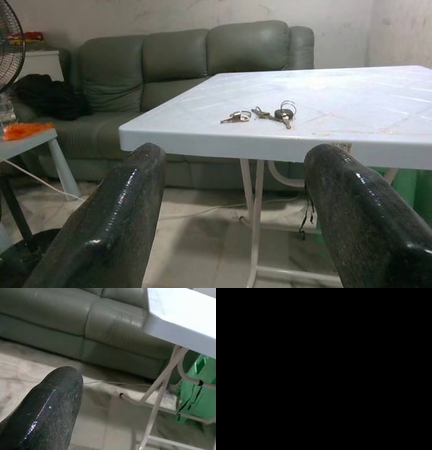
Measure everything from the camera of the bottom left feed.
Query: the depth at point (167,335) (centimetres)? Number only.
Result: 43.2
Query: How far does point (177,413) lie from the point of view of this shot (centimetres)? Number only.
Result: 112.2
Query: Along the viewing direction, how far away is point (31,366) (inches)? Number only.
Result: 52.3
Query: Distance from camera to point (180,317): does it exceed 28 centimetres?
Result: yes
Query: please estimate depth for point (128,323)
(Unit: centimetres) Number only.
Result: 126.0
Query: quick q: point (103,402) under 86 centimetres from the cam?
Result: no
